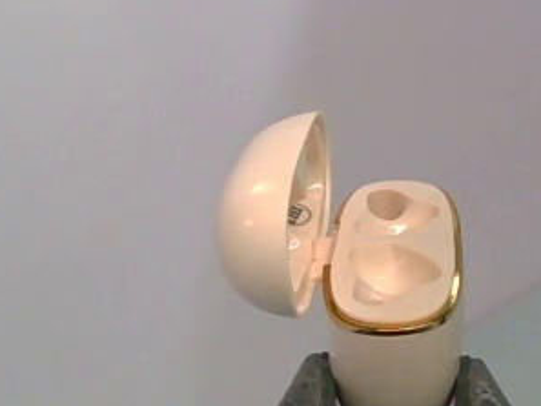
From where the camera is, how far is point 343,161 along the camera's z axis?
0.779m

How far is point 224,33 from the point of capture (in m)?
0.723

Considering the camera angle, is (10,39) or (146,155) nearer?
(10,39)

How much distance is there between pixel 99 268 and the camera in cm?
70.4

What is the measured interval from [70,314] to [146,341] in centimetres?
7.0

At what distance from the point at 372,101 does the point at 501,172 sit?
18.3cm

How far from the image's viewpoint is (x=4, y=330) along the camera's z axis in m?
0.681

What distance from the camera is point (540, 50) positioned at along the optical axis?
858 millimetres

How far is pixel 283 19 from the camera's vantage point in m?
0.741

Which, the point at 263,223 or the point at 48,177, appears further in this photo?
the point at 48,177

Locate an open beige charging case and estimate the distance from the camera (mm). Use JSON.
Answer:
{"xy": [392, 317], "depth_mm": 115}

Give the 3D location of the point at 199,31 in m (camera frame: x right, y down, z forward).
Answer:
(-0.057, -0.146, 0.715)

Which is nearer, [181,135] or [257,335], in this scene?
[181,135]

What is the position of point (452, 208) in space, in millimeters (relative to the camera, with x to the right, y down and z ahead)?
(33, 1, 140)

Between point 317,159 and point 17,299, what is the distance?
1.924 feet

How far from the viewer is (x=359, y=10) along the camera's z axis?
2.520 feet

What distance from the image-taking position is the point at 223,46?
723mm

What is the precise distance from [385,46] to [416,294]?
692 millimetres
